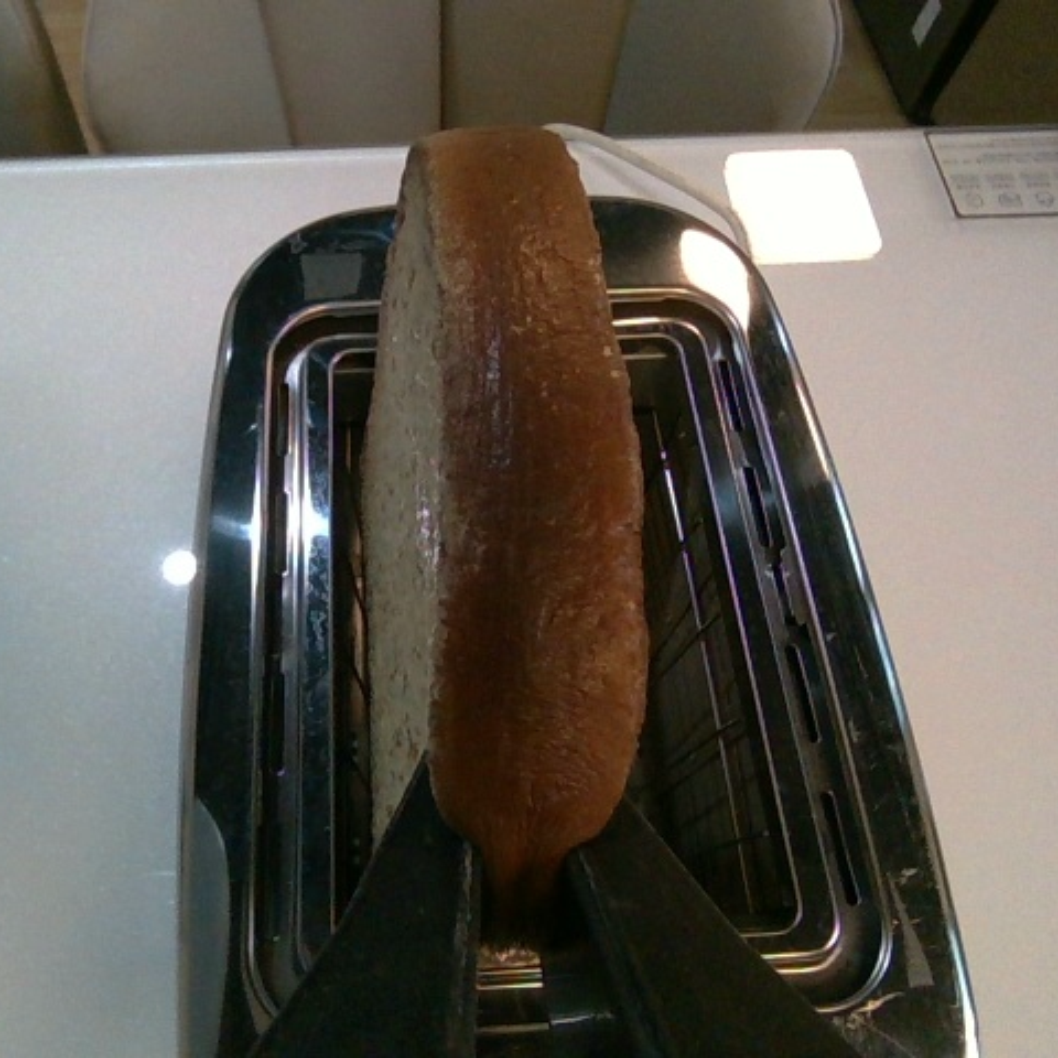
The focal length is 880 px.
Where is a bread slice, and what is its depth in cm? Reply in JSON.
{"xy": [501, 463], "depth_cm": 7.8}
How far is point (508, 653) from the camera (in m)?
0.076
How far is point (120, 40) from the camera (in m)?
0.537
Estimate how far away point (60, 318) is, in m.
0.488
